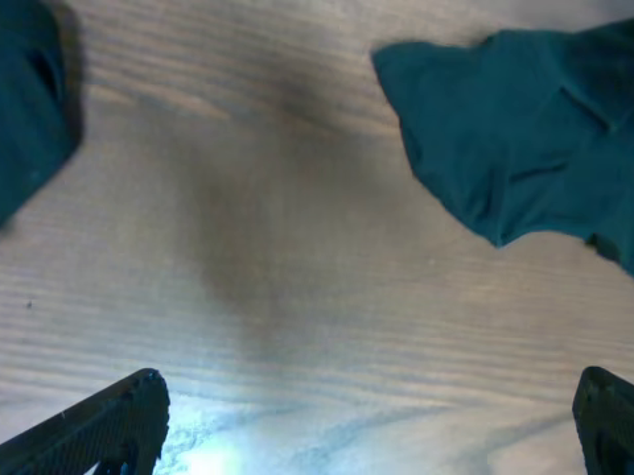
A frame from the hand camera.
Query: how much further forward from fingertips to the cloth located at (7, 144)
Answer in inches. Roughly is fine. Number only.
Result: 6
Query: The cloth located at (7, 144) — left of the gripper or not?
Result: Yes.
